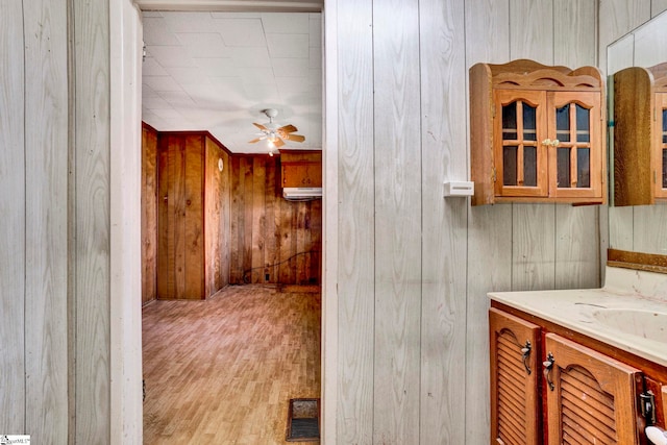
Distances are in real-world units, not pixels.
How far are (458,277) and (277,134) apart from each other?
3.25 meters

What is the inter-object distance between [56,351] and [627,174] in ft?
8.35

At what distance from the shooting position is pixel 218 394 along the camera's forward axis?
2158 millimetres

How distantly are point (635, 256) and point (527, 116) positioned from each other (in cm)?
77

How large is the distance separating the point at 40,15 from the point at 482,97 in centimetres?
180

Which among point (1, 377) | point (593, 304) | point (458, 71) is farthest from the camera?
point (458, 71)

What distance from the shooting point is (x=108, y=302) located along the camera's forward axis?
4.52 ft

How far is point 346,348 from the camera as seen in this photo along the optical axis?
4.63 feet

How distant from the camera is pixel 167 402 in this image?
2053mm

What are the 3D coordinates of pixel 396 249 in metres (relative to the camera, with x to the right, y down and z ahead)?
(0.29, 0.12, 1.45)

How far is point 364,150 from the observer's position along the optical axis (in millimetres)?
1437

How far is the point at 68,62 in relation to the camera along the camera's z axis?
1.37m

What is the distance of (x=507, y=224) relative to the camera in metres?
1.50

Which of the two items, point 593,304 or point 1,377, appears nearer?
point 1,377

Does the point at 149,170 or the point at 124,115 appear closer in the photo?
the point at 124,115

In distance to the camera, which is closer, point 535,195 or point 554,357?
point 554,357

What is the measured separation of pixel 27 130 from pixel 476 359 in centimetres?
205

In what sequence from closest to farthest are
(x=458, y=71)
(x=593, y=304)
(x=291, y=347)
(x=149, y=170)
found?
1. (x=593, y=304)
2. (x=458, y=71)
3. (x=291, y=347)
4. (x=149, y=170)

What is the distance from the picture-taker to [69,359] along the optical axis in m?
1.35

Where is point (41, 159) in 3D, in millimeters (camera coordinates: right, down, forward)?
(-1126, -241, 1221)

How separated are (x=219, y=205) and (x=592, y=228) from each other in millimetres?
5146

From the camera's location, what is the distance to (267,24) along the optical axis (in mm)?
2078

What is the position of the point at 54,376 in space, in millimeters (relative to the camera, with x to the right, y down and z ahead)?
(-1113, 616, 1266)
